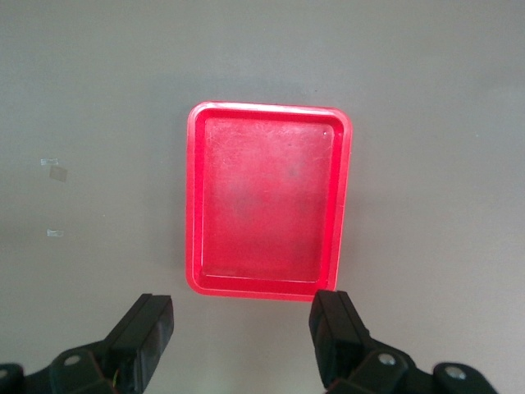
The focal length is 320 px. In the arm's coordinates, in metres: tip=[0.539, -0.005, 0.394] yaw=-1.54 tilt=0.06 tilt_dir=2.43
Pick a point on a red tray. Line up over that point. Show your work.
Red tray: pixel (268, 164)
Going straight down, the gripper lands at: (264, 196)
Error right in the image ≈ 0.007 m
Error up in the image ≈ 0.056 m
Image right, in the arm's axes = (cos(yaw), sin(yaw)) = (cos(-1.54), sin(-1.54)) = (0.031, -1.000)
Image up, in the arm's axes = (-sin(yaw), cos(yaw)) = (1.000, 0.031)
Move = error right × image right + error up × image up = 0.007 × (0.031, -1.000) + 0.056 × (1.000, 0.031) = (0.056, -0.005) m
New position = tip + move = (0.539, -0.005) + (0.056, -0.005) = (0.595, -0.010) m
Distance to move = √(0.056² + (-0.005)²) = 0.056 m
Lined up before moving (within 0.02 m)? 0.056 ≥ 0.02, so no
